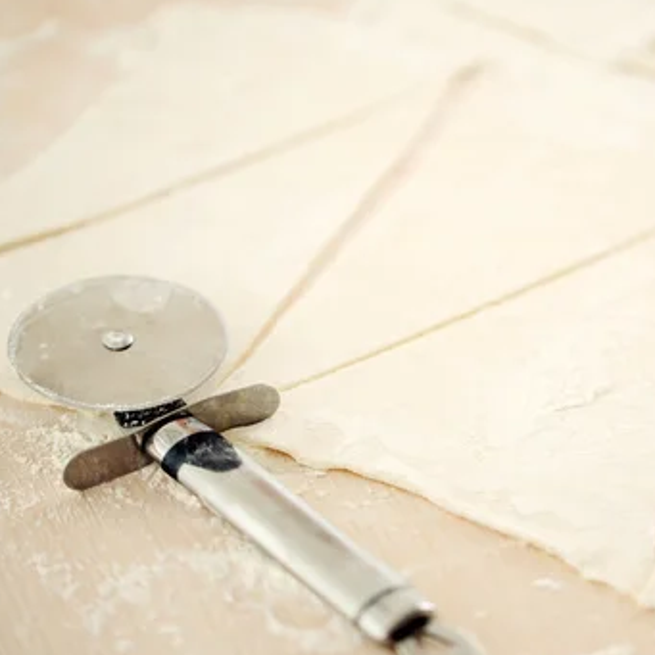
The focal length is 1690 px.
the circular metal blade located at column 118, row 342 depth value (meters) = 0.543
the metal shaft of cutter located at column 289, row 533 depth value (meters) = 0.494
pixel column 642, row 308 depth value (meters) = 0.603
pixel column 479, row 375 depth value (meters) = 0.577
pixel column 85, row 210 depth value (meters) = 0.637
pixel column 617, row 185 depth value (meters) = 0.657
